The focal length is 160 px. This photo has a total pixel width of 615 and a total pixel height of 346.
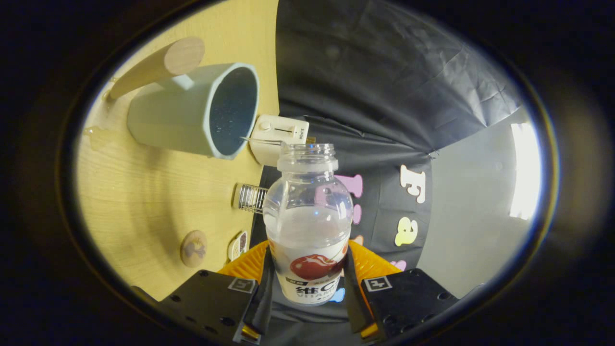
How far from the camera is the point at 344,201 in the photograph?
0.099m

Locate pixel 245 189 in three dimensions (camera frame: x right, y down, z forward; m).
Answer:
(-0.182, 0.031, 0.407)

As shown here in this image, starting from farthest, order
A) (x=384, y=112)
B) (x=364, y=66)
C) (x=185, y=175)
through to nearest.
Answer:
(x=384, y=112)
(x=364, y=66)
(x=185, y=175)

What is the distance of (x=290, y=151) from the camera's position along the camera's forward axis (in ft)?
0.308

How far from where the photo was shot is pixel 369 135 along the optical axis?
1.072m

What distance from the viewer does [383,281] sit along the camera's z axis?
0.063 m

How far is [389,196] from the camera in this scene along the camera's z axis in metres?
0.959

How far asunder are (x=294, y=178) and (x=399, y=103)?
1005 millimetres

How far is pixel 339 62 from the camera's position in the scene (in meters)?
0.557

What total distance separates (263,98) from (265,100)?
31 millimetres

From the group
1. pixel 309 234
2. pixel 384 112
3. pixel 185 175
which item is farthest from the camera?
pixel 384 112

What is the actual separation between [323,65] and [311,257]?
864 millimetres

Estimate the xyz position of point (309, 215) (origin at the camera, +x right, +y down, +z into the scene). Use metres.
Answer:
(-0.002, 0.024, 0.090)

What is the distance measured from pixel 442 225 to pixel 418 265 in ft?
1.455

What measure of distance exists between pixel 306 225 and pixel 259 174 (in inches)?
24.05

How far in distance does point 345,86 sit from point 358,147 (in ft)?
1.555

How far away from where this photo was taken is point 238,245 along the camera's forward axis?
397mm

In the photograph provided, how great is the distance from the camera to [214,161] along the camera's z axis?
270mm

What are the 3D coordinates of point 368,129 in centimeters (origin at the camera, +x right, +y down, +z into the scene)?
(40.3, -40.6, 102.0)

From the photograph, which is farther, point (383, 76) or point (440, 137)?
point (440, 137)

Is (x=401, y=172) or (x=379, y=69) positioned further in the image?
(x=401, y=172)

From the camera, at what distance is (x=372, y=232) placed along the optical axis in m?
0.861

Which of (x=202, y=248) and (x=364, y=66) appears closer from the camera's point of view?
(x=202, y=248)
